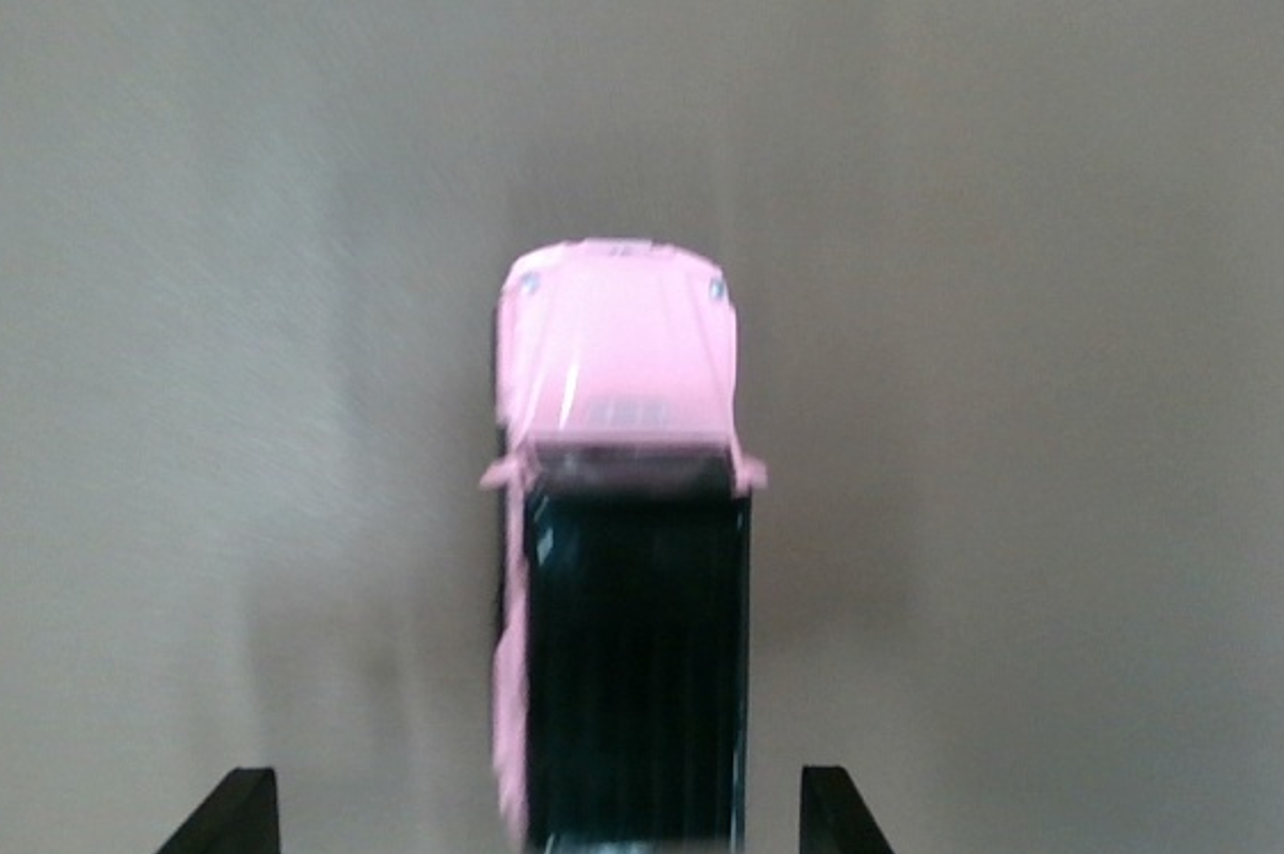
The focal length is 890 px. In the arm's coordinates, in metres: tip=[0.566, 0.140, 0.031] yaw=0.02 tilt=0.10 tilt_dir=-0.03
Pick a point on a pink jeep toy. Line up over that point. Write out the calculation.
Pink jeep toy: at (627, 478)
Going straight down, the gripper lands at: (541, 782)
Gap right in the picture ~ 0.013 m
Gap up in the picture ~ 0.060 m
Picture right, in the arm's axes = (cos(yaw), sin(yaw)) = (cos(0.02), sin(0.02)) = (1.000, 0.020)
Picture up, in the arm's axes = (-sin(yaw), cos(yaw)) = (-0.020, 1.000)
Move = gap right * picture right + gap up * picture up = 0.013 * (1.000, 0.020) + 0.060 * (-0.020, 1.000) = (0.012, 0.060) m
Goal = tip + move = (0.566, 0.140) + (0.012, 0.060) = (0.578, 0.200) m
Length of the move = sqrt(0.012**2 + 0.060**2) = 0.061 m
Already lined up (within 0.02 m)? 0.061 >= 0.02, so no
